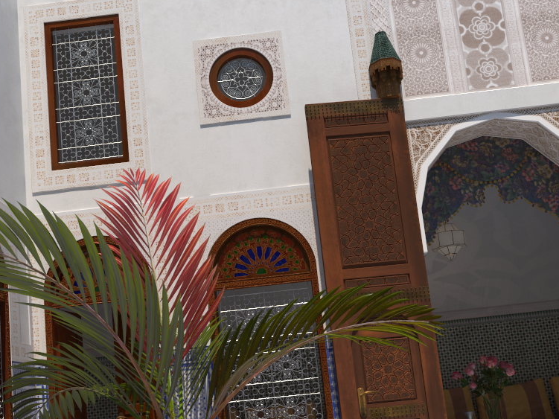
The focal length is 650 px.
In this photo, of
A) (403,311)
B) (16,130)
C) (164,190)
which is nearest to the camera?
(403,311)

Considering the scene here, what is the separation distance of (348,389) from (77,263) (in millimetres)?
1726

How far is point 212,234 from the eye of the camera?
384cm

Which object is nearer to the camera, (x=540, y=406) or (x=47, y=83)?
(x=47, y=83)

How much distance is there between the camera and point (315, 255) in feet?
12.4

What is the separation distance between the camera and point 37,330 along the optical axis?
3701 millimetres

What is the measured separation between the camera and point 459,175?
13.7 feet

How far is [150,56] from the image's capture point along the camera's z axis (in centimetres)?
418

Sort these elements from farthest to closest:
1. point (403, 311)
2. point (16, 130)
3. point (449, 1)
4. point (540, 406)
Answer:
1. point (540, 406)
2. point (449, 1)
3. point (16, 130)
4. point (403, 311)

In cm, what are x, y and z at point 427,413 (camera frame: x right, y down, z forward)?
(81, 111, 346)

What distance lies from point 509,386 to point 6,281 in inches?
180

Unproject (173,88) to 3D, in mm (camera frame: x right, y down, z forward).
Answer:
(-652, -731, 4112)

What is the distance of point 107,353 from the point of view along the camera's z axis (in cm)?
264

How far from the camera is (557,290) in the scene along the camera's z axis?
5993mm

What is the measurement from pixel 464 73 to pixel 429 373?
1.81m

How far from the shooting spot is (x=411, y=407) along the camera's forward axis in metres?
3.46

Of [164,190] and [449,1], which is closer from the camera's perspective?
[164,190]

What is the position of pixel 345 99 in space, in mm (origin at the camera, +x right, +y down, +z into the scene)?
(396, -651, 4062)

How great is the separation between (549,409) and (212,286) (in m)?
3.94

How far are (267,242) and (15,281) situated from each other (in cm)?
167

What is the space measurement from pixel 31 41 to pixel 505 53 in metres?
2.90

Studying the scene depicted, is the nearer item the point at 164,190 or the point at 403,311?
the point at 403,311

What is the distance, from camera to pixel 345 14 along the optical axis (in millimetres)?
4218
